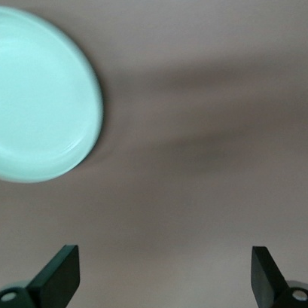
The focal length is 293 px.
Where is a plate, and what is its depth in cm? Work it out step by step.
Pixel: (54, 161)
Endpoints: (22, 11), (22, 182)
Apparent size = 182 - 11 = 171 px
Physical size: about 20.1 cm
Distance = focal length * physical size / apparent size = 293 * 20.1 / 171 = 34.4 cm
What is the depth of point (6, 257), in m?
0.442
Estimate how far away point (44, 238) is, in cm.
42.8
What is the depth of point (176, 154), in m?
0.375
